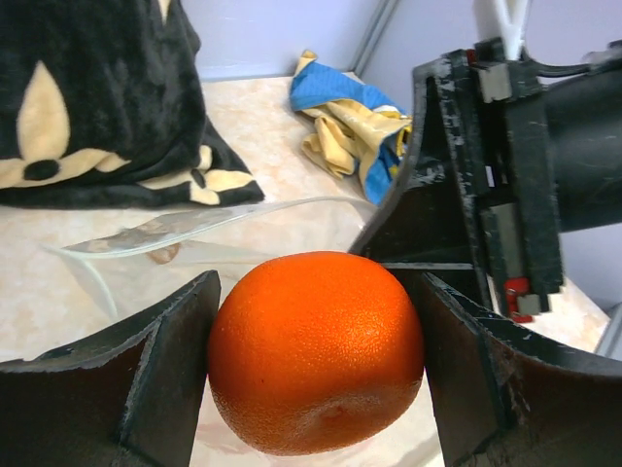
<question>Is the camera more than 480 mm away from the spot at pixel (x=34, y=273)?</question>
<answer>No</answer>
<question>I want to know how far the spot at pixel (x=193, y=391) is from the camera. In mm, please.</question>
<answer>118</answer>
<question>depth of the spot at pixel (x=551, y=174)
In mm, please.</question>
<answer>113</answer>
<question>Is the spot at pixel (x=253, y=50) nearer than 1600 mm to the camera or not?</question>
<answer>Yes</answer>
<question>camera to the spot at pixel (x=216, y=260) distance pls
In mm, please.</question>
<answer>426</answer>
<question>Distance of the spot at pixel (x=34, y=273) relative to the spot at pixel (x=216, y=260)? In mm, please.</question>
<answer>168</answer>
